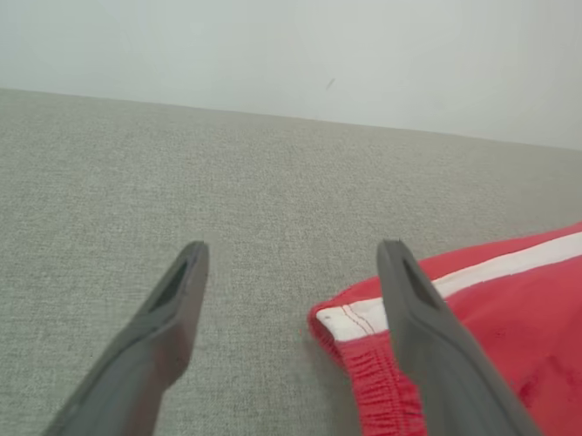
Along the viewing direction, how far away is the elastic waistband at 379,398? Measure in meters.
0.176 meters
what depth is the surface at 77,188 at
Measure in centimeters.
27.8 centimeters
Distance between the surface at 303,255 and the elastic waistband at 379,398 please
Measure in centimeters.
10.6 centimeters
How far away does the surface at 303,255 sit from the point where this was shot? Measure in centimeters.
26.3 centimeters
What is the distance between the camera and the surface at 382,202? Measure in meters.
0.330 meters
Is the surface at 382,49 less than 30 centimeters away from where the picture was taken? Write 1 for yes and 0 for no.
0
